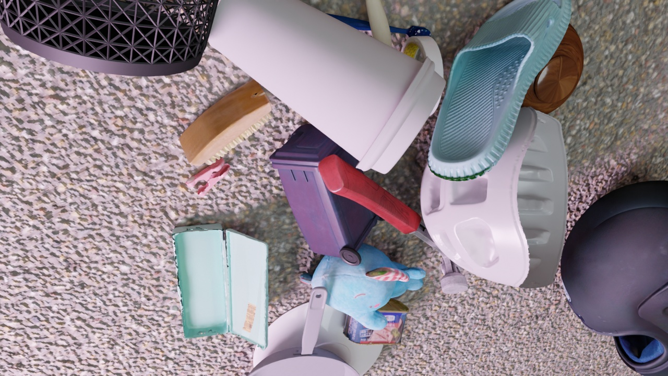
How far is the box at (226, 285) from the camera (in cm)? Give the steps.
Edge pixels: (216, 223), (216, 334)
Physical size ≈ 15.4 cm
Size in the image = 334 − 223 = 111 px
Focal length ≈ 480 px
Depth = focal length × physical size / size in the image = 480 × 15.4 / 111 = 66.6 cm
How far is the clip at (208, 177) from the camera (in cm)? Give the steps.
Edge pixels: (188, 187), (223, 158)
Physical size ≈ 5.7 cm
Size in the image = √((223 − 188)² + (187 − 158)²) = 45 px
Depth = focal length × physical size / size in the image = 480 × 5.7 / 45 = 60.8 cm
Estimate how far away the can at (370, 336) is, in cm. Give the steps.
Edge pixels: (345, 322), (404, 322)
Physical size ≈ 9.4 cm
Size in the image = 404 − 345 = 59 px
Depth = focal length × physical size / size in the image = 480 × 9.4 / 59 = 76.5 cm
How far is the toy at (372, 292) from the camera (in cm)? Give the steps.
Edge pixels: (309, 282), (425, 272)
Physical size ≈ 16.6 cm
Size in the image = √((425 − 309)² + (282 − 272)²) = 116 px
Depth = focal length × physical size / size in the image = 480 × 16.6 / 116 = 68.7 cm
